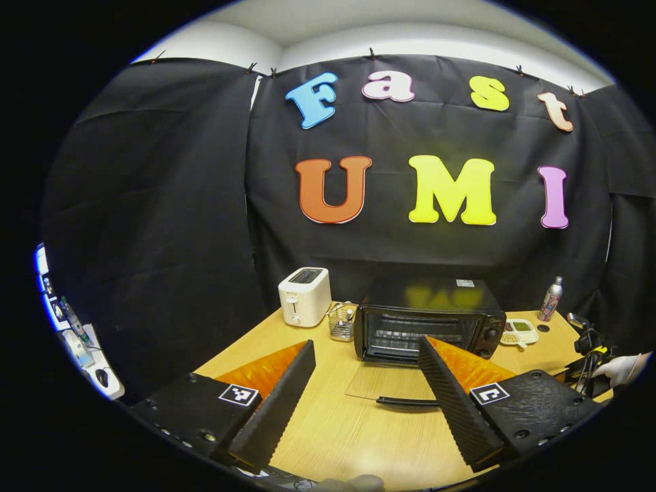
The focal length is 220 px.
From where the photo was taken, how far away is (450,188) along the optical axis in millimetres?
653

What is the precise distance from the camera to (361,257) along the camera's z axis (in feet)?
2.606

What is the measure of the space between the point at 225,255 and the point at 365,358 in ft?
2.149

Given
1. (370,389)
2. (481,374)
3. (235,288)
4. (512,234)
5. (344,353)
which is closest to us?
(481,374)

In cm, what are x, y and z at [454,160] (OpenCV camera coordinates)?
(43.7, -36.1, 63.5)

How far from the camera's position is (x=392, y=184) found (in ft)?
2.379

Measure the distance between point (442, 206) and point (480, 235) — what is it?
18.4cm

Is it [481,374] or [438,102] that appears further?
[438,102]

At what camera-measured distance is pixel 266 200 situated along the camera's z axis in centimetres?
86.1

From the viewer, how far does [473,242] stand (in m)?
0.638

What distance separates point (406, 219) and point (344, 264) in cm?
29.9

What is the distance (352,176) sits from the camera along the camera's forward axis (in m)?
0.771

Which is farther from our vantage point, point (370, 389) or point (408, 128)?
point (408, 128)

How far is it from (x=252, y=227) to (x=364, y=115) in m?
0.692

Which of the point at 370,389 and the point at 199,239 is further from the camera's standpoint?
the point at 199,239

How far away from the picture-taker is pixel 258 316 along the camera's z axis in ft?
3.071

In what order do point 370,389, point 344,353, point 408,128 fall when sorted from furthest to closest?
point 408,128
point 344,353
point 370,389

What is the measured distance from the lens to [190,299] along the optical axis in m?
0.669

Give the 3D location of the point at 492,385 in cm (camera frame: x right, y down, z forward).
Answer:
(6.5, 6.8, 5.3)

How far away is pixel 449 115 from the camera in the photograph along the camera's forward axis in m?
0.597

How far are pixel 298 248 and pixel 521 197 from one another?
0.900 meters

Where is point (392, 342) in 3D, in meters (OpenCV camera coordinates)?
(0.148, 0.268, 0.468)

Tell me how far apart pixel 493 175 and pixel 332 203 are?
62.3 centimetres
